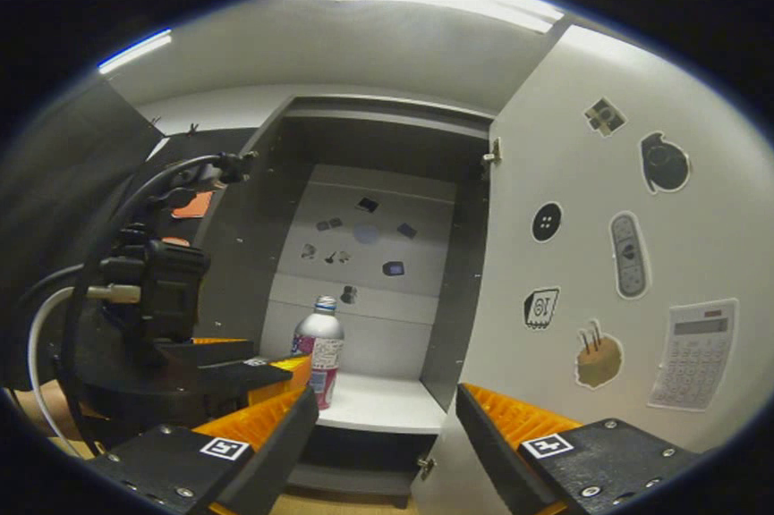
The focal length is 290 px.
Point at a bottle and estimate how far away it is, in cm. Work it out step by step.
Pixel: (317, 341)
Opposite edges: (291, 346), (339, 355)
Apparent span = √((339 − 291)² + (355 − 346)²) = 49 px
True span ≈ 6.0 cm
Depth = focal length × true span ÷ apparent span = 290 × 6.0 ÷ 49 = 35.5 cm
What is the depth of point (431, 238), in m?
0.652
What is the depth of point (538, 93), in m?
0.220
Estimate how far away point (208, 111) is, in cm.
101.7
